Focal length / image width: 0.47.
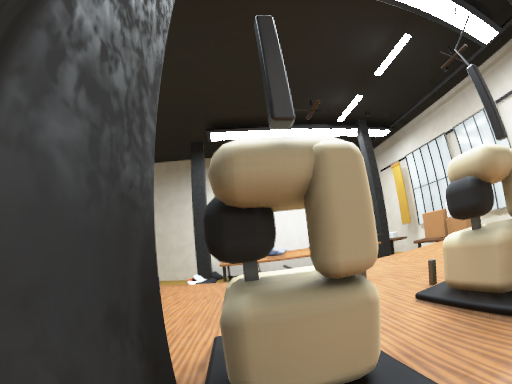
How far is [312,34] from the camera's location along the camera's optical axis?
3.290 m

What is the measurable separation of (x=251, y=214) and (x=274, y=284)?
5.11 inches

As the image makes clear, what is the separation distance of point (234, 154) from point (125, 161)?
0.169 meters

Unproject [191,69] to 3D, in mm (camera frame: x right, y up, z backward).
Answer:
(-1178, 2238, -3902)

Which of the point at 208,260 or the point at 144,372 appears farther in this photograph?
the point at 208,260

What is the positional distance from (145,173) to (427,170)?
7766mm

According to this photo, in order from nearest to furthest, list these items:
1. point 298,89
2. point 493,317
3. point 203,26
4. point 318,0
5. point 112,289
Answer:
1. point 112,289
2. point 493,317
3. point 318,0
4. point 203,26
5. point 298,89

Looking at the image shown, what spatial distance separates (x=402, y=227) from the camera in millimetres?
7467

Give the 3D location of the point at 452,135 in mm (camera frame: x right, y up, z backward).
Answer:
(5310, 1527, -4861)

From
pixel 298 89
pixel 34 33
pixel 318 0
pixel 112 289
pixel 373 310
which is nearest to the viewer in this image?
pixel 34 33

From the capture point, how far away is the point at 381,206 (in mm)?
5808

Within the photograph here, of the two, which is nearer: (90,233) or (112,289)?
(90,233)

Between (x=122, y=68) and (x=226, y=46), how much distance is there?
393.9cm

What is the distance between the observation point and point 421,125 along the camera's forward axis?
19.864 ft

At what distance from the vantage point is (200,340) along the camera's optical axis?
673 millimetres

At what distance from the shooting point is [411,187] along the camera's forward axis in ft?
22.622

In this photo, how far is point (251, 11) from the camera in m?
2.781

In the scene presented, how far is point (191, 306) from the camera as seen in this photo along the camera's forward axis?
1139 mm

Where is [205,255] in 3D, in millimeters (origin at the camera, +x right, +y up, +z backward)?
(-1367, -1719, -6268)

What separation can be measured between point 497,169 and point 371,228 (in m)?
0.550

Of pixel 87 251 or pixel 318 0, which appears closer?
pixel 87 251

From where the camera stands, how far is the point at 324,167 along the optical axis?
36.8cm

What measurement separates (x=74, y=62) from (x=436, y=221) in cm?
520.6
